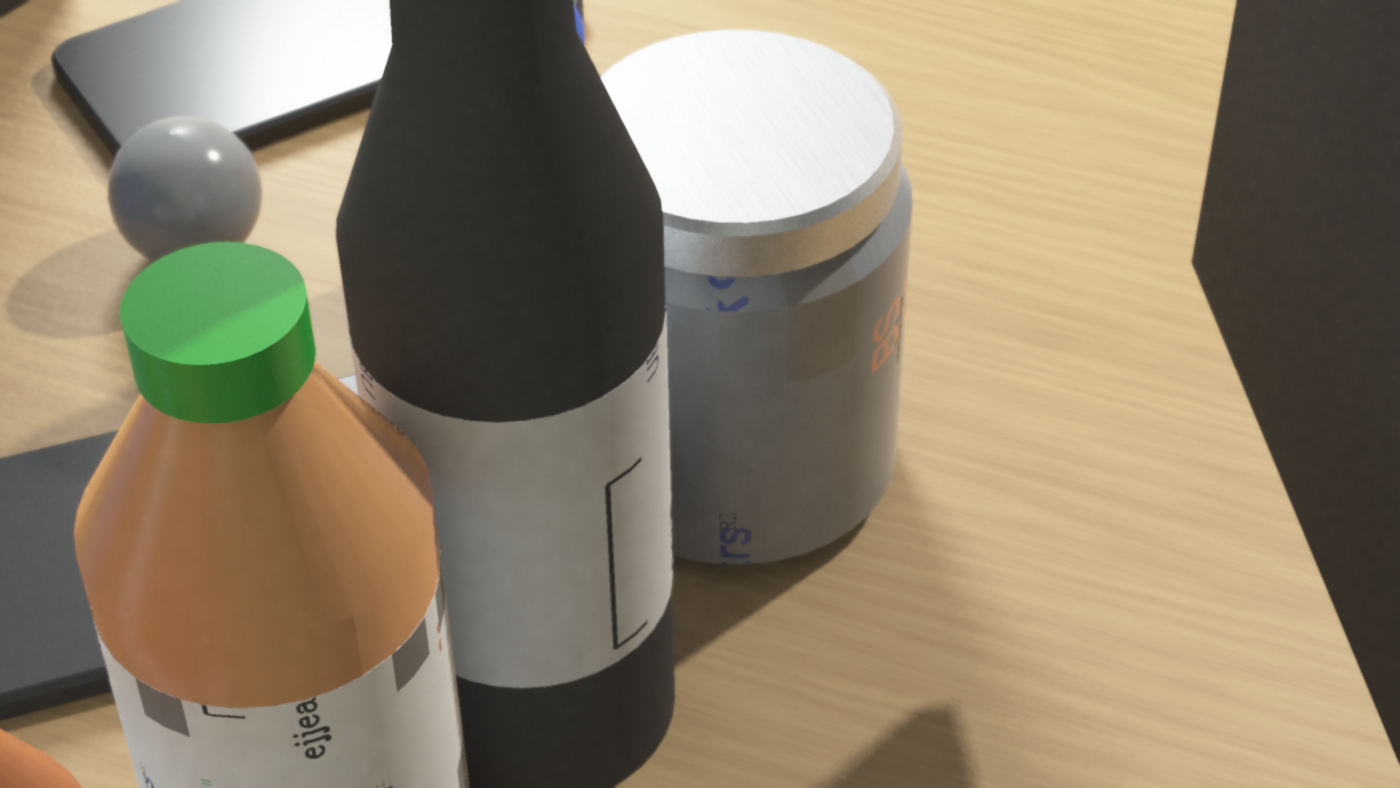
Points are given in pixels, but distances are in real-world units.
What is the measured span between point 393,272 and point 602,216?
38 mm

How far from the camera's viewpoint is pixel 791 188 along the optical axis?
50.7cm

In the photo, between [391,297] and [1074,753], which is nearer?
[391,297]

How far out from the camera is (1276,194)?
0.465 metres

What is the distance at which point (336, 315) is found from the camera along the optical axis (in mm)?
636

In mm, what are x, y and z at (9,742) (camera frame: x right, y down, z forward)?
(-108, 54, 382)

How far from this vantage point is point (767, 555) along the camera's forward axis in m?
0.562

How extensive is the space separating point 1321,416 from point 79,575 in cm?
28.1

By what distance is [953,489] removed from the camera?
1.931 feet

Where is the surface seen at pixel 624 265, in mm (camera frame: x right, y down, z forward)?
(-13, -23, 433)

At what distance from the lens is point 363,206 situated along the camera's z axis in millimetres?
431

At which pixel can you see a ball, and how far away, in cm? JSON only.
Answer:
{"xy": [183, 187], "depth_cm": 62.2}

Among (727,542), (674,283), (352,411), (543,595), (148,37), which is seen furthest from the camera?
(148,37)

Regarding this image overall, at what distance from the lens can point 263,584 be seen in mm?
406

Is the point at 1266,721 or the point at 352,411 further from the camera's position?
the point at 1266,721

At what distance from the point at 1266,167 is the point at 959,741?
145mm

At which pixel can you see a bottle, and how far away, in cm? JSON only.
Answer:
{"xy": [263, 550], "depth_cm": 40.4}

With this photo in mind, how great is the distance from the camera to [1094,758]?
0.530 m

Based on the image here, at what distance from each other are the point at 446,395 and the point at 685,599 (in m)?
0.140
